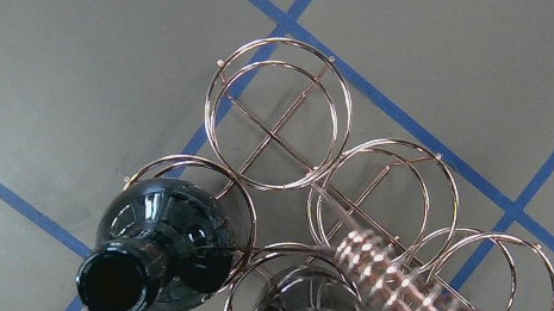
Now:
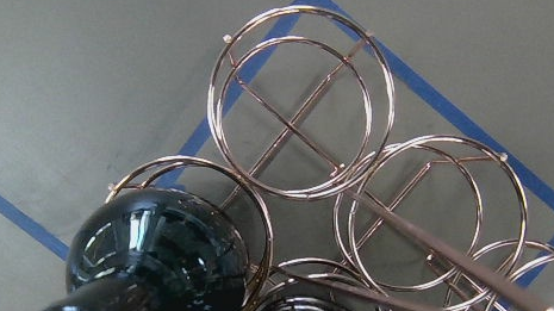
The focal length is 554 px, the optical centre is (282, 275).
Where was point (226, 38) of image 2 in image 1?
[219, 63]
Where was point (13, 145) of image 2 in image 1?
[32, 153]
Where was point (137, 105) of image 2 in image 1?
[141, 117]
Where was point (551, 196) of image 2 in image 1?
[490, 190]
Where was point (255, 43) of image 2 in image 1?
[242, 66]
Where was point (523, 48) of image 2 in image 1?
[463, 69]
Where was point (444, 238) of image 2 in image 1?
[404, 228]
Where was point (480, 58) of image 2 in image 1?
[428, 77]
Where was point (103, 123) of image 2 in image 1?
[111, 133]
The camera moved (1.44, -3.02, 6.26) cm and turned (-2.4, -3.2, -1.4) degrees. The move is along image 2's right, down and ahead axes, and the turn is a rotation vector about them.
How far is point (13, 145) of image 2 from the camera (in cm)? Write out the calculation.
In image 1: (32, 153)
Lens distortion: small
With the camera's turn undone = (32, 153) rotated by (2.4, 3.2, 1.4) degrees = (69, 126)
Shift in x = 69 − 13 = 56 px
Pixels from centre = 69 − 282 = -213 px
Depth = (focal length × move right − pixels from centre × move ahead) / shift = (554 × 1.44 − (-213) × 6.26) / 56 = (797.76 − (-1333.38)) / 56 = 2131.14 / 56 = 38.1 cm
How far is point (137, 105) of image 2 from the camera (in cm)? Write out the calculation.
In image 1: (141, 117)
Lens distortion: small
With the camera's turn undone = (141, 117) rotated by (2.4, 3.2, 1.4) degrees = (176, 91)
Shift in x = 176 − 137 = 39 px
Pixels from centre = 176 − 282 = -106 px
Depth = (focal length × move right − pixels from centre × move ahead) / shift = (554 × 1.44 − (-106) × 6.26) / 39 = (797.76 − (-663.56)) / 39 = 1461.32 / 39 = 37.5 cm
